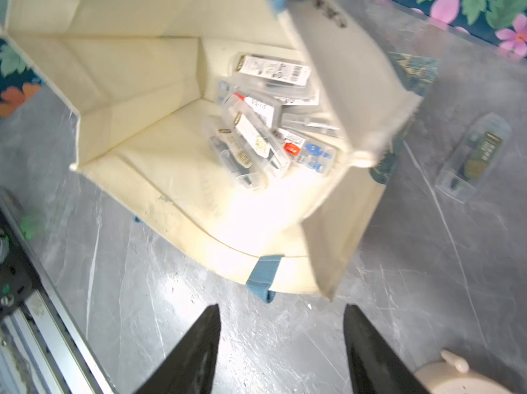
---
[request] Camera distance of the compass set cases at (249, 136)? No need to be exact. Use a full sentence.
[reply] The z-distance from the camera to the compass set cases at (249, 136) is 12 inches.
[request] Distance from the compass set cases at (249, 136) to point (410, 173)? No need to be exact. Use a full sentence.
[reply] Point (410, 173) and the compass set cases at (249, 136) sit about 9 inches from each other.
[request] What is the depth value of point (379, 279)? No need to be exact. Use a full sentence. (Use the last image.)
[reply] The range from the camera to point (379, 279) is 11 inches.
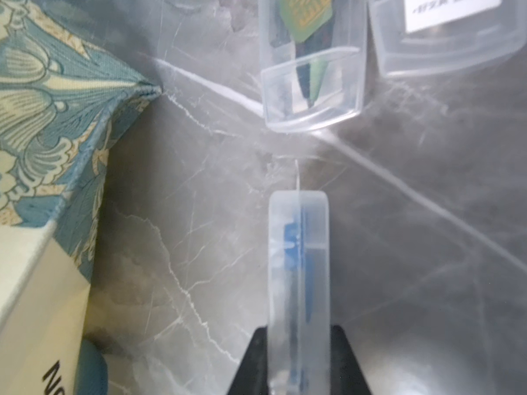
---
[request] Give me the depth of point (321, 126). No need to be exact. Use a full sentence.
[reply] The scene depth at point (321, 126) is 5 inches.
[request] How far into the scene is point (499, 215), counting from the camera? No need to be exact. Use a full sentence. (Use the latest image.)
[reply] Point (499, 215) is at a depth of 3 inches.
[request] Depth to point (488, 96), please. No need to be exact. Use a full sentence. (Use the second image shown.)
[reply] Point (488, 96) has a depth from the camera of 3 inches.
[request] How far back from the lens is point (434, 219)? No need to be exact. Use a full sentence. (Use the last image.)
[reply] The z-distance from the camera to point (434, 219) is 4 inches.
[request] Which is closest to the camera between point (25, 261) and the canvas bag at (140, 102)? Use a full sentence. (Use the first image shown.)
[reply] Of point (25, 261) and the canvas bag at (140, 102), the lower depth value goes to the canvas bag at (140, 102).
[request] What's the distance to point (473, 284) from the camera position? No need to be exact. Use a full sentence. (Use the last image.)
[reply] From the lens, point (473, 284) is about 3 inches away.
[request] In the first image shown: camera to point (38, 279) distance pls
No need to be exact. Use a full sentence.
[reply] Point (38, 279) appears at a camera distance of 14 inches.
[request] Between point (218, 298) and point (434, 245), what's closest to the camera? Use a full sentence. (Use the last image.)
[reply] Comparing how far point (218, 298) and point (434, 245) are from the camera, the nearer is point (434, 245).
